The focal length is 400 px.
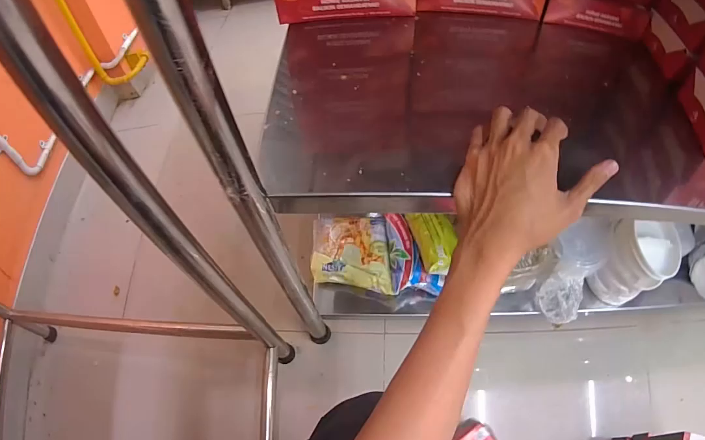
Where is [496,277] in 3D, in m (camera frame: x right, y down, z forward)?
(0.106, 0.041, 0.282)

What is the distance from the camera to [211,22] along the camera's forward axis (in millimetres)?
1358

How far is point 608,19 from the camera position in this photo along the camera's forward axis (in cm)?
43.5

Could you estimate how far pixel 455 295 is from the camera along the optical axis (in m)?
0.287

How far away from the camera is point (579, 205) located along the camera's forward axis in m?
0.286

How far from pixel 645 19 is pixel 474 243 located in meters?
0.488

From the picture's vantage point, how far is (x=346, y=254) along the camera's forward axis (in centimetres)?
64.3

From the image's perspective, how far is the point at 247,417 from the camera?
2.287 ft

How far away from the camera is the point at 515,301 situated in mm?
666

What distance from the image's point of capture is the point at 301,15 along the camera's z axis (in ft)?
1.512

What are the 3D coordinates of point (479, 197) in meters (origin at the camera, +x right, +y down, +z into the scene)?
(0.100, -0.019, 0.307)

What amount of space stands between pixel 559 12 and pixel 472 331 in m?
0.452

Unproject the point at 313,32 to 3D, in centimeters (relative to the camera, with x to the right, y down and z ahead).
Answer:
(-5.2, -24.7, 48.6)

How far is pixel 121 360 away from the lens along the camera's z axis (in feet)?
2.431
